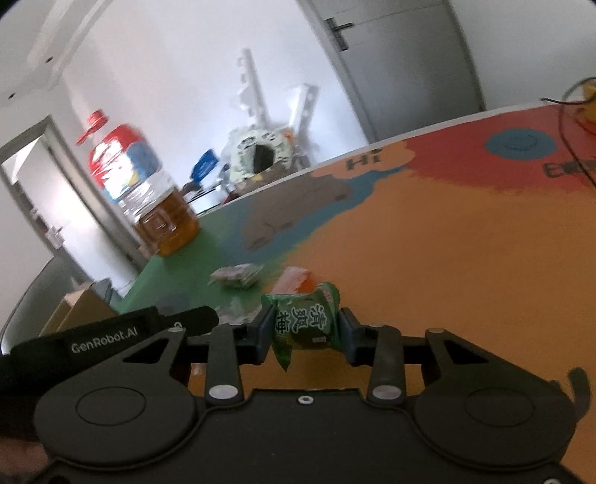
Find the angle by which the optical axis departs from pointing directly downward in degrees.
59 degrees.
